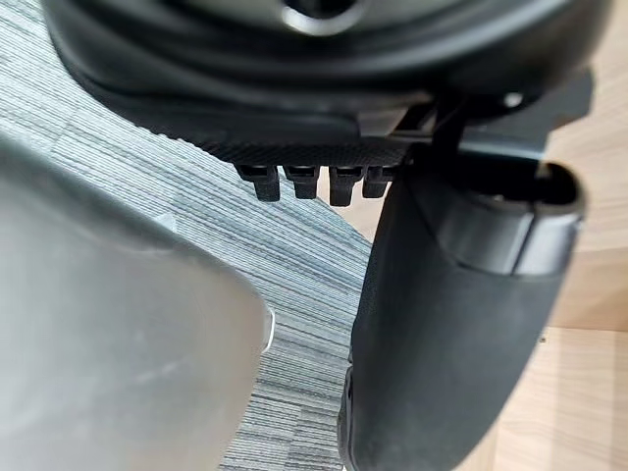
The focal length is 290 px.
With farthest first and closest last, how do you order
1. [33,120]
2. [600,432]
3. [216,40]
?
[600,432] > [33,120] > [216,40]

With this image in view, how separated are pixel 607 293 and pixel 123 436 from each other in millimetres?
576

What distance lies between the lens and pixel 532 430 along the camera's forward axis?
615mm

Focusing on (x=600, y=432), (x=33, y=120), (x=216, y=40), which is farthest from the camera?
(x=600, y=432)

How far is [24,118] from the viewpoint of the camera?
391mm

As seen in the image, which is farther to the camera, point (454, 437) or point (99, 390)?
point (99, 390)

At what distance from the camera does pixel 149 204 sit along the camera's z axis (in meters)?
0.457

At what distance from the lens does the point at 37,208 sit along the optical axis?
0.073 meters

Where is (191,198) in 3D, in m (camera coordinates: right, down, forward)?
(-0.223, -0.085, 0.489)

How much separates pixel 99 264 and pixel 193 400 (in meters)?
0.058

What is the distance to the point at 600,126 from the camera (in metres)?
0.243

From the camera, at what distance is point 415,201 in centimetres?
5.1

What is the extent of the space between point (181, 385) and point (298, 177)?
0.091 meters

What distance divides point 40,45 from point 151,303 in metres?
0.560

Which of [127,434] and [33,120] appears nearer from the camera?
[127,434]

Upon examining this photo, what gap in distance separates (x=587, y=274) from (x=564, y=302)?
0.442 ft

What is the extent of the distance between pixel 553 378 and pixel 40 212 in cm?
82.9

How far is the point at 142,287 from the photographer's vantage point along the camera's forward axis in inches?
3.61

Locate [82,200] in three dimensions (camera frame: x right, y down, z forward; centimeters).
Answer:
(-6.8, -1.4, 8.2)

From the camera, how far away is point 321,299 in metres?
0.587

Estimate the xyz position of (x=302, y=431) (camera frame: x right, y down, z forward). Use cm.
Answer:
(-4.4, 32.7, 53.4)

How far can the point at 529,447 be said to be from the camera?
60.6cm
